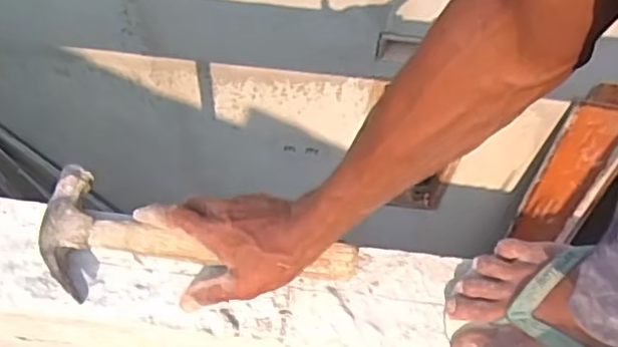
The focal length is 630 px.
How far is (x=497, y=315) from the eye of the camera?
552mm

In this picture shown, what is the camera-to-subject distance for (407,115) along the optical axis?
0.42 metres

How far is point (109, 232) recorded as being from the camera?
587 millimetres

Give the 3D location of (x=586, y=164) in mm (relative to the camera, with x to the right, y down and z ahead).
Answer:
(1191, -37, 2699)

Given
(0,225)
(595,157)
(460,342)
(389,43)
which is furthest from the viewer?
(595,157)

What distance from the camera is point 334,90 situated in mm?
2661

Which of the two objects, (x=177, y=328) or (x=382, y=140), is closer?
(x=382, y=140)

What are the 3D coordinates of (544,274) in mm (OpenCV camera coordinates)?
(206, 88, 552)

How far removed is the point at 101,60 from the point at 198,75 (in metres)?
0.42

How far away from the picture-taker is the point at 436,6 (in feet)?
7.01

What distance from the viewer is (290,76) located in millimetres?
2643

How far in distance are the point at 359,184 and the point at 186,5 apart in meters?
2.04

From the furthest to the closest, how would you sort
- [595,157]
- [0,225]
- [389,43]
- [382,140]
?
[595,157], [389,43], [0,225], [382,140]

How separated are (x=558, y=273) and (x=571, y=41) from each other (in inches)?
10.81

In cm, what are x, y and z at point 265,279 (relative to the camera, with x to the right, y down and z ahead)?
(-3.7, 9.1, 53.9)

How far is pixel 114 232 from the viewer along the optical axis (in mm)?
587

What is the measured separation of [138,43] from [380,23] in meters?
0.99

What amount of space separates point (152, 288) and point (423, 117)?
0.32 metres

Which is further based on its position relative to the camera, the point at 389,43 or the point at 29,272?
the point at 389,43

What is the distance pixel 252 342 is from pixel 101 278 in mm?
155

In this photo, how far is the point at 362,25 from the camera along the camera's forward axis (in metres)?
2.31

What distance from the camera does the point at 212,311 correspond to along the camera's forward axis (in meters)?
0.58

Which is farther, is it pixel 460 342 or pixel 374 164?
pixel 460 342
